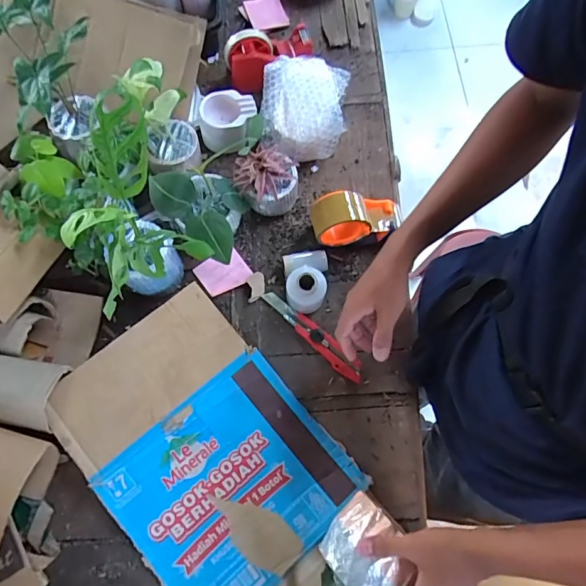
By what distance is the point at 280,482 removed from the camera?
0.595m

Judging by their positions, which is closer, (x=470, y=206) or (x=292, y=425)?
(x=470, y=206)

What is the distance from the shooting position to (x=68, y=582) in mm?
555

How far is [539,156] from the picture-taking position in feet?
1.572

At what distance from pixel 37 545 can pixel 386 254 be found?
0.583 meters

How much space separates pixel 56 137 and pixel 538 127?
0.684 m

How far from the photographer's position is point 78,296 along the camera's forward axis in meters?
0.668

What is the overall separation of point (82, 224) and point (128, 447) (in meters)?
0.302

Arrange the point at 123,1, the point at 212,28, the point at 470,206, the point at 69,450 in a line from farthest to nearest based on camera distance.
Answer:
the point at 212,28 → the point at 123,1 → the point at 69,450 → the point at 470,206

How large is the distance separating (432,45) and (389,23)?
0.677ft

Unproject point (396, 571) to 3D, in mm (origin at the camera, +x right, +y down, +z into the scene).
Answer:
(116, 312, 485)

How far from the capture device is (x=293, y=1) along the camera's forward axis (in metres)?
0.909

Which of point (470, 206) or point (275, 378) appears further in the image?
point (275, 378)

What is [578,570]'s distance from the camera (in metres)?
0.378

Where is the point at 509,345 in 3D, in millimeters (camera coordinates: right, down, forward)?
(210, 51, 422)

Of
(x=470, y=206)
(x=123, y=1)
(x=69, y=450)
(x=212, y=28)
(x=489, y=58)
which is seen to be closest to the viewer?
(x=470, y=206)

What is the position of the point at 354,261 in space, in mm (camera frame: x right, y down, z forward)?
(102, -52, 717)

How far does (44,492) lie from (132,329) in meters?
0.246

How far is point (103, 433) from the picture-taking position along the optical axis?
57.6 cm

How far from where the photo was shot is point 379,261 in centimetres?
51.9

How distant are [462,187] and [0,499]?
645 millimetres

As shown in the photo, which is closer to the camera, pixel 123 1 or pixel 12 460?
pixel 12 460

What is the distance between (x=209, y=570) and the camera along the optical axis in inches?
21.84
